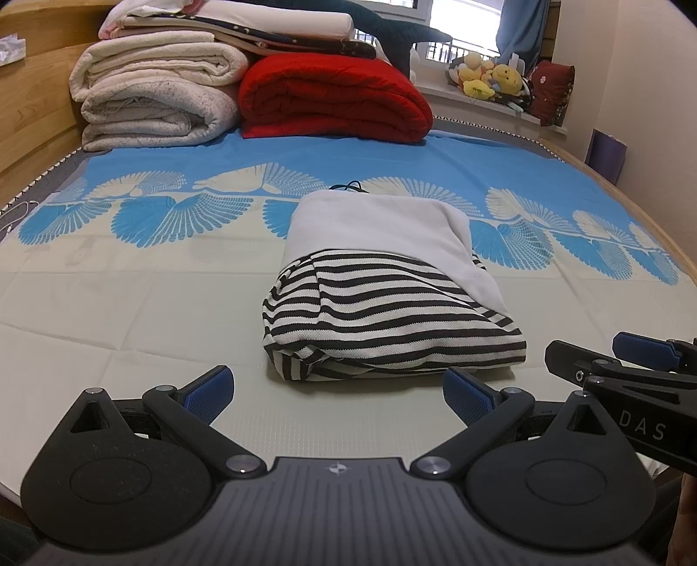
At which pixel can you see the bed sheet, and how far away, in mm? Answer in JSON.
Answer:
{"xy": [130, 304], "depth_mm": 340}

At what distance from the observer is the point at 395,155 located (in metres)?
0.819

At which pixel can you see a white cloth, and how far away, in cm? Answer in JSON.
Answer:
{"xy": [379, 227], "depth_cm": 36.8}

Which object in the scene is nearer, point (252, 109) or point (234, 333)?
point (234, 333)

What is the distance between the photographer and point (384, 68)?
31.86 inches

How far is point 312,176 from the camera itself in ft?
2.125

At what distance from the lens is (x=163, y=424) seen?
7.2 cm

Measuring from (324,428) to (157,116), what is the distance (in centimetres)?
93.3

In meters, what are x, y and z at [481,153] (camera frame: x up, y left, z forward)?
(0.461, -0.472, 0.955)

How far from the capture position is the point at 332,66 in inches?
28.44

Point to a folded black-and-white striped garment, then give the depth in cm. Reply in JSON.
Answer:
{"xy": [392, 322], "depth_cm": 27.7}

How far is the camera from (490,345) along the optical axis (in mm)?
283

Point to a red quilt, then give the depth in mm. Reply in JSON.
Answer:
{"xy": [330, 100], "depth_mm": 787}

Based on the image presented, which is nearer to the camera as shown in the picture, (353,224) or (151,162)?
(353,224)

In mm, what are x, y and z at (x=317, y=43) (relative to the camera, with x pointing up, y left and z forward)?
(723, 69, 755)

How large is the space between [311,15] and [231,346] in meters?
0.951

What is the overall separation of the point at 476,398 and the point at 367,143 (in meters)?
0.888

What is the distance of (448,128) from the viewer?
1.143 m

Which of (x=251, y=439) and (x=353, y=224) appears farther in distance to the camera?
(x=353, y=224)

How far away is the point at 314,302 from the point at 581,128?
177.3 cm

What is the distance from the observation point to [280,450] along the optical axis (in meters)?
0.244
